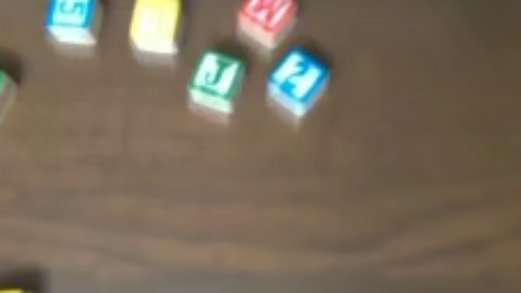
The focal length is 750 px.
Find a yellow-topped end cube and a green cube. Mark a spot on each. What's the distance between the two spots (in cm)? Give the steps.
Yellow-topped end cube: pixel (157, 8), depth ≈ 51.9 cm
Green cube: pixel (220, 70), depth ≈ 49.9 cm
Offset across the image ≈ 6.1 cm
Depth offset = 51.9 − 49.9 = 2.0 cm
Straight-line distance = √(offset across the image² + depth offset²) = √(6.1² + 2.0²) = 6.4 cm
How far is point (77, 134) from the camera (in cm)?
52.2
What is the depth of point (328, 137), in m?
0.510
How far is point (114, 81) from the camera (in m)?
0.534
